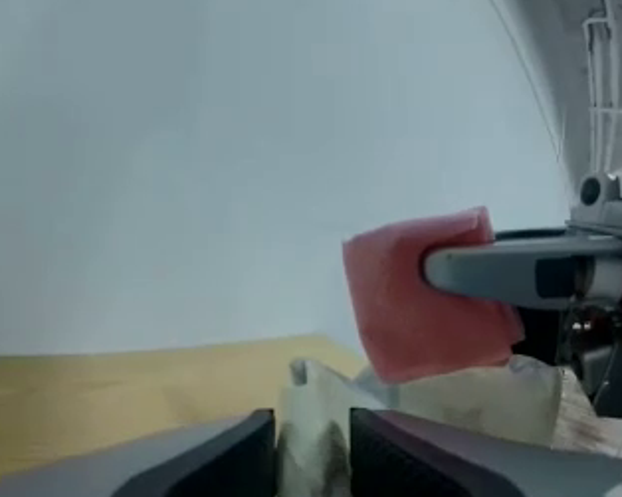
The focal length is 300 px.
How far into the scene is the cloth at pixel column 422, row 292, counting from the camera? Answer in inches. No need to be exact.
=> About 6 inches.
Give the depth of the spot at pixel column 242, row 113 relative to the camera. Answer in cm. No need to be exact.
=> About 45 centimetres.
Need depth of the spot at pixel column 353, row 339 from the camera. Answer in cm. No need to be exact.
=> About 73 centimetres.
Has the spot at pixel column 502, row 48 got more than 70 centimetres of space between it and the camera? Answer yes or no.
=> Yes.
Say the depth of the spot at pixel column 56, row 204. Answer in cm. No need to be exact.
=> About 31 centimetres.
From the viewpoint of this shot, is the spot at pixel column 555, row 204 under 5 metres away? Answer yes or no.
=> Yes.
